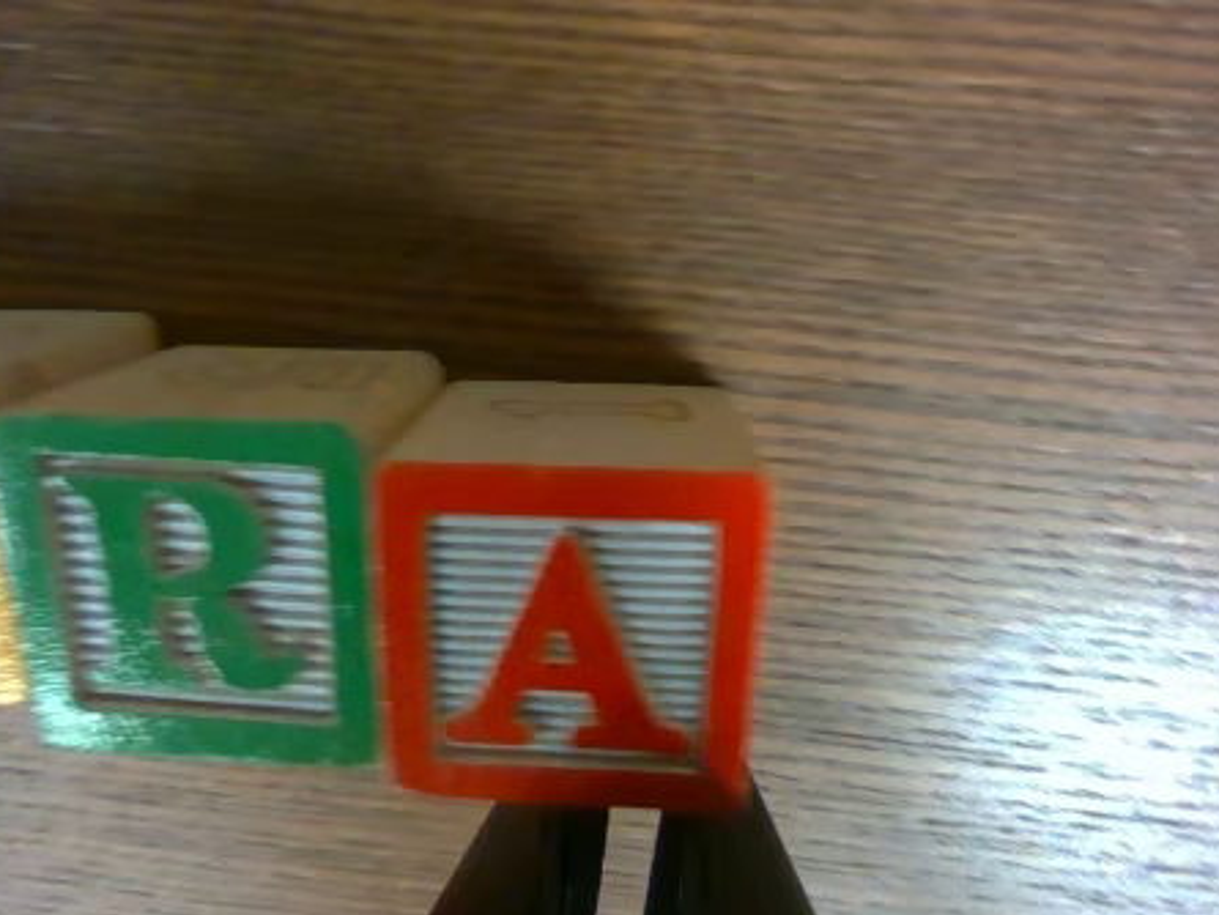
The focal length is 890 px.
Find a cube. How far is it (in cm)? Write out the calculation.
Pixel: (573, 502)
Edge pixels: (386, 586), (761, 601)
Size in the image = sqrt((761 - 386)**2 + (601 - 586)**2) = 375 px
Real size ~ 2.9 cm
Depth = focal length * real size / size in the image = 890 * 2.9 / 375 = 6.9 cm
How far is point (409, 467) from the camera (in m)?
0.07
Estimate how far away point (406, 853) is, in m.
0.12
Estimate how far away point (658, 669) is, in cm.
7.1
